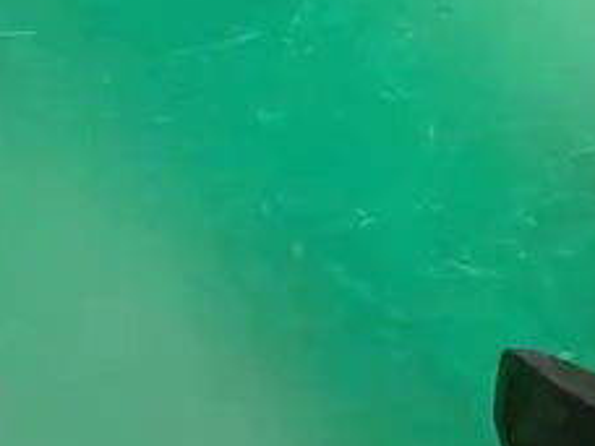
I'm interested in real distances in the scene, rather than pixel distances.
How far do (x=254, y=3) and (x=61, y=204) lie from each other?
5.21 inches

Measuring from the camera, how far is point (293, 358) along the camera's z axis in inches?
13.36

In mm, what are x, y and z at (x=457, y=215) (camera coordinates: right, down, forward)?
(63, -3, 358)

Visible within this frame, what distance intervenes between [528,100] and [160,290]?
0.574 feet

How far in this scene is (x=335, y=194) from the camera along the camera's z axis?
36.5 cm

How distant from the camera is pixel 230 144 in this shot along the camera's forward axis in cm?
37.8

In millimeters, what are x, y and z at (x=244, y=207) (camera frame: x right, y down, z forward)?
(-24, -7, 366)

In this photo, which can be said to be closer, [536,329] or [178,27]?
[536,329]

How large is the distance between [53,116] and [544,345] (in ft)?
0.77

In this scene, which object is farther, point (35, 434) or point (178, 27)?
point (178, 27)

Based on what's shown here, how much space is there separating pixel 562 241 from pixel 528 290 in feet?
0.08

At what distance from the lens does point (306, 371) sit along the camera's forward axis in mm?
337

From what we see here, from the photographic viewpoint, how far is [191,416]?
0.33 m

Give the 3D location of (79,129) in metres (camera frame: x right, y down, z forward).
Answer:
(-0.103, -0.044, 0.388)

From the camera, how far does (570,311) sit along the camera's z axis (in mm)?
340

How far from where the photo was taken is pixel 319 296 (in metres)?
0.35

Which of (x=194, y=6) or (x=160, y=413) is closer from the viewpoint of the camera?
(x=160, y=413)

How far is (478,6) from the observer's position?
39.5 centimetres

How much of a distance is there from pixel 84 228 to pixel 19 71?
0.09 metres

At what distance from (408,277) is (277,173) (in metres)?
0.07

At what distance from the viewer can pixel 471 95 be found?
378 mm
